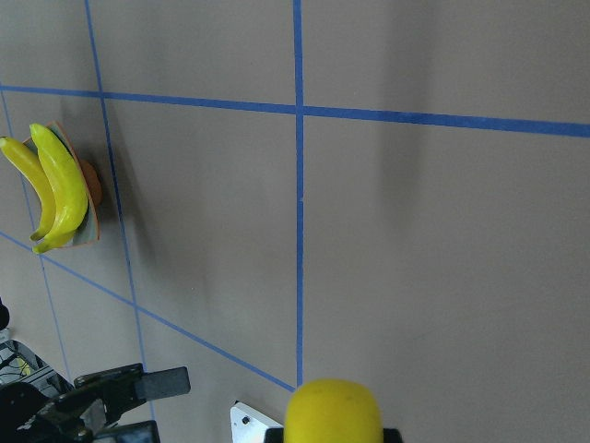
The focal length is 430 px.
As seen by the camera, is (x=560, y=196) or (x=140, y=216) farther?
(x=140, y=216)

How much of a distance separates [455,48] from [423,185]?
12.2 cm

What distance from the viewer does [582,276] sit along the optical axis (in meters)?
0.349

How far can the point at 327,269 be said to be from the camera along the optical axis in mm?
510

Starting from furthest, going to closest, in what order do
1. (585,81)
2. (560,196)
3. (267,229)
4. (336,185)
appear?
(267,229) → (336,185) → (560,196) → (585,81)

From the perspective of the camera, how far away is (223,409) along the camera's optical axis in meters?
0.743

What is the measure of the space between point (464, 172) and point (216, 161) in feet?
1.062

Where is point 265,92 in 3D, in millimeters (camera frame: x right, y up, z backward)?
(-35, 147, -490)

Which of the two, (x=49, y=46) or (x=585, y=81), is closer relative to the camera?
(x=585, y=81)

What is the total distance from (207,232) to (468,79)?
409 millimetres

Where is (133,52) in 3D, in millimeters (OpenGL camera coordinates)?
(-233, 242, -612)

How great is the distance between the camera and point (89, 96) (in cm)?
71.3

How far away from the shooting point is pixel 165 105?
0.603 metres

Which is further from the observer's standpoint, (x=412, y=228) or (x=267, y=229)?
(x=267, y=229)

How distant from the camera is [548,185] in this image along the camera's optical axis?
0.344 metres

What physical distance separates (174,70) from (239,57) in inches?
4.77

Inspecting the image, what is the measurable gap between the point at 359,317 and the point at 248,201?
0.203m

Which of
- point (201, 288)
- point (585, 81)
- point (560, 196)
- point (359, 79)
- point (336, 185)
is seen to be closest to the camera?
point (585, 81)

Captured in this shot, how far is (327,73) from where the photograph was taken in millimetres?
435

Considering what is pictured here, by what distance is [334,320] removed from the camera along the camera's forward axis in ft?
1.732

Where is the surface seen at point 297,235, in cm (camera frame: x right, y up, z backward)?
(0.2, -2.0, -52.4)

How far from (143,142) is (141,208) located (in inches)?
4.63

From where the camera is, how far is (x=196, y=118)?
1.879 ft
